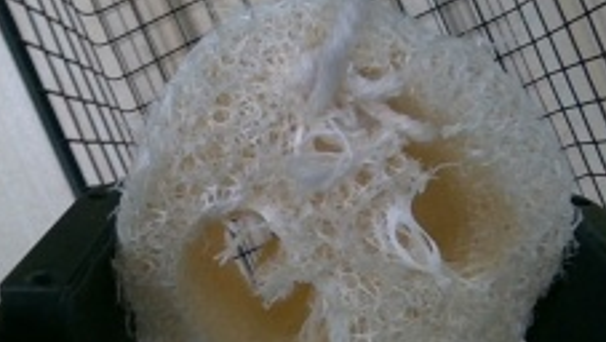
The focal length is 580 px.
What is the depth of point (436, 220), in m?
0.07
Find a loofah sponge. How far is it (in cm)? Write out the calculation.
Pixel: (348, 215)
Edges: (148, 117), (525, 328)
Size in the image = √((525 - 148)² + (328 - 117)²) = 432 px
Physical size ≈ 5.4 cm
Distance = focal length · physical size / size in the image = 580 · 5.4 / 432 = 7.2 cm
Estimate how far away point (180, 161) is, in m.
0.07
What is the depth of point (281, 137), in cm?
6.6
